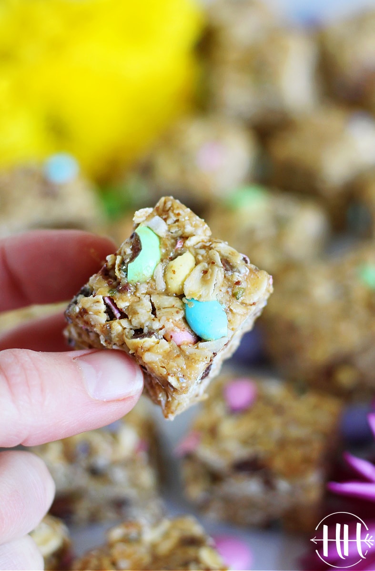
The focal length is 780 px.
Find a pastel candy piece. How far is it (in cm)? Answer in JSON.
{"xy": [145, 256], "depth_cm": 15.9}
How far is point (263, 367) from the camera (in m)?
0.30
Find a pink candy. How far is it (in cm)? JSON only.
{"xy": [240, 394], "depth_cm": 23.5}
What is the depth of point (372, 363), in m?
0.25
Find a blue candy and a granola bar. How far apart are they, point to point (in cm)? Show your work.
Blue candy: pixel (206, 319), depth ≈ 15.5 cm
Granola bar: pixel (170, 303), depth ≈ 15.8 cm
Difference across the image ≈ 0.8 cm
Depth difference = 15.8 − 15.5 = 0.3 cm
Total distance = √(difference across the image² + depth difference²) = √(0.8² + 0.3²) = 0.9 cm
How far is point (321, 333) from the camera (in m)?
0.25
